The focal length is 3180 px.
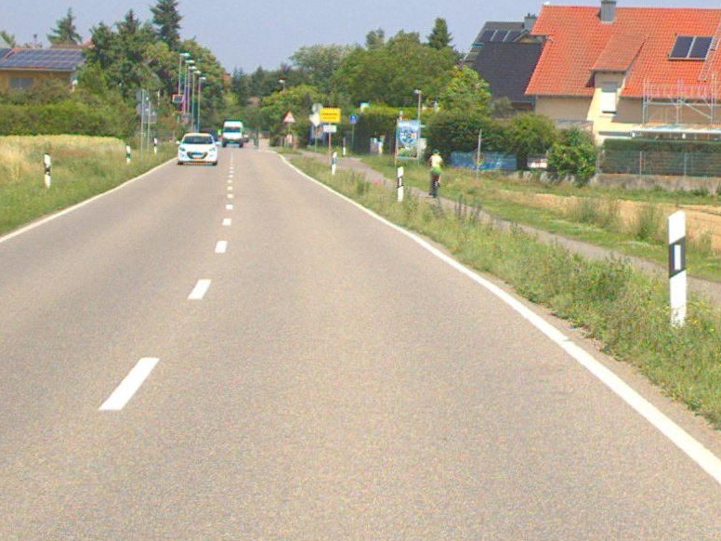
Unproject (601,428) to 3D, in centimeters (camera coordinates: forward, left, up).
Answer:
(1698, -129, -84)

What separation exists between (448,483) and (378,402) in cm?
430

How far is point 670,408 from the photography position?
723 inches

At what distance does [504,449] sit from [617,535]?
3386mm

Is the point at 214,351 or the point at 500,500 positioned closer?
the point at 500,500

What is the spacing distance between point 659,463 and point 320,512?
112 inches

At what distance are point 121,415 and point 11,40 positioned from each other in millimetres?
63040

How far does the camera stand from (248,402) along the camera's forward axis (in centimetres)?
1829

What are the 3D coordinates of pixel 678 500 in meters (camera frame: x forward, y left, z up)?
(13.64, -1.36, -0.98)

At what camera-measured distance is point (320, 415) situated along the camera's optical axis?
17.6 meters

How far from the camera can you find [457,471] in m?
14.8

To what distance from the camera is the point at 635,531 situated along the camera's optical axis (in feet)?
40.8

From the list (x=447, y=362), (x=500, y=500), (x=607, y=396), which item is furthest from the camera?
(x=447, y=362)

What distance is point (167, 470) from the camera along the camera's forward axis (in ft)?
48.0

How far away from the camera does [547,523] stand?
1274 cm

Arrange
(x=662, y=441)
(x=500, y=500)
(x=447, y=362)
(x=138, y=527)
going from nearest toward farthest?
(x=138, y=527), (x=500, y=500), (x=662, y=441), (x=447, y=362)

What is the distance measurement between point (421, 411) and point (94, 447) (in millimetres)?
2846

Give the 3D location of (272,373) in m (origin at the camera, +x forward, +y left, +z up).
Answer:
(20.57, 0.57, -0.65)

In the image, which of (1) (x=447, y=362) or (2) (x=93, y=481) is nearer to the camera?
(2) (x=93, y=481)

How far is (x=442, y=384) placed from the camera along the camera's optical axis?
19845mm

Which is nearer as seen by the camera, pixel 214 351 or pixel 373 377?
pixel 373 377

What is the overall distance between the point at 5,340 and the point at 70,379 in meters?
3.60

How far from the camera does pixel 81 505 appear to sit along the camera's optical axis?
13.2 m
